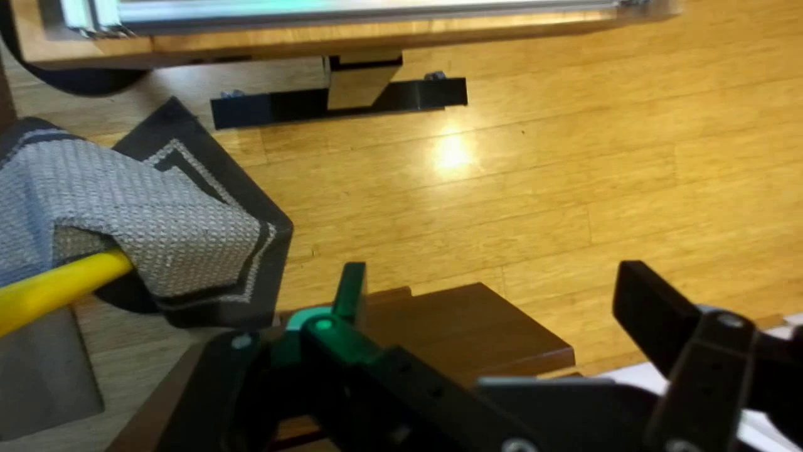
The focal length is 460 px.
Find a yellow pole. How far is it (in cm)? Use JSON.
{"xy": [62, 285], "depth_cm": 76.4}
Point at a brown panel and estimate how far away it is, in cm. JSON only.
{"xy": [458, 333], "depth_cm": 42.3}
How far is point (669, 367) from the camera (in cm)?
12.8
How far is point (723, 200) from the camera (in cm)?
150.7
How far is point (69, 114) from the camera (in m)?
1.134
